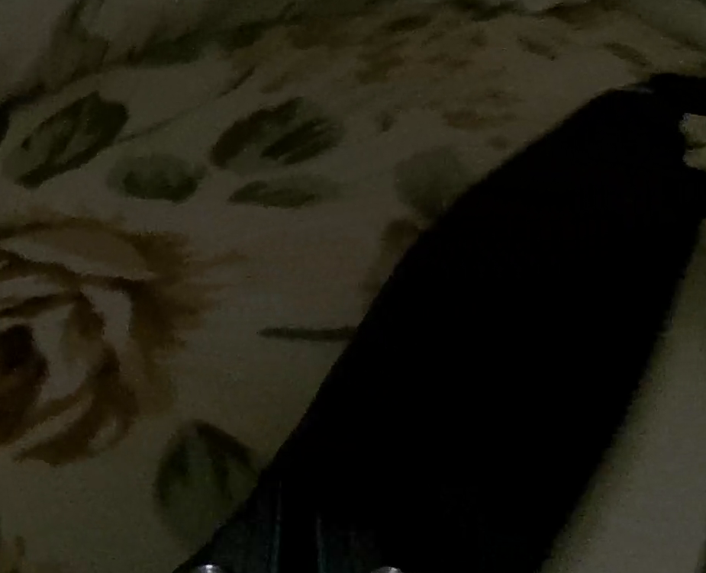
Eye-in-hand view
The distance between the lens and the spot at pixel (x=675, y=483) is 14.9 centimetres.
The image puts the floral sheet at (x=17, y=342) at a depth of 15.3 centimetres.
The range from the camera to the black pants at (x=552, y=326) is 18.0 centimetres.
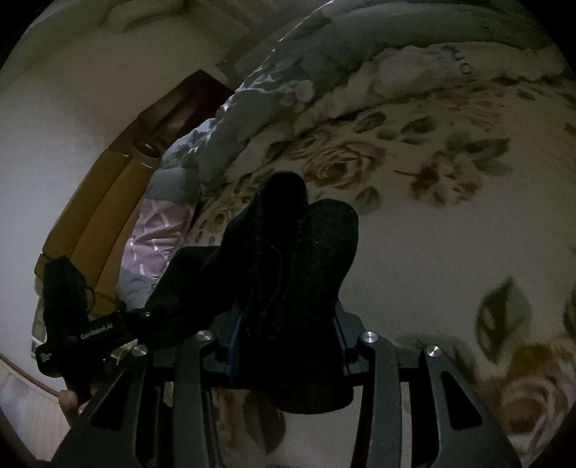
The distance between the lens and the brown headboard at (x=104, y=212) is 79.3 centimetres.
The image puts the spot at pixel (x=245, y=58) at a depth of 124.9 centimetres.
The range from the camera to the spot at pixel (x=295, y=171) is 45.6 centimetres.
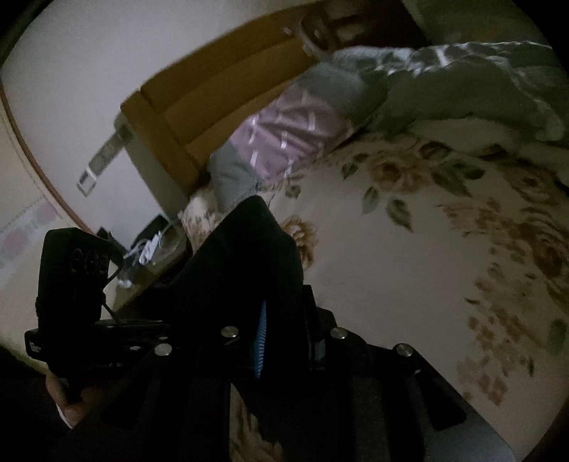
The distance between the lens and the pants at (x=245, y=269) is 11.1 centimetres.
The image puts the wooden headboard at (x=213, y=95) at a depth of 70.5 centimetres.
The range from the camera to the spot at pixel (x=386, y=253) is 28.6 centimetres.
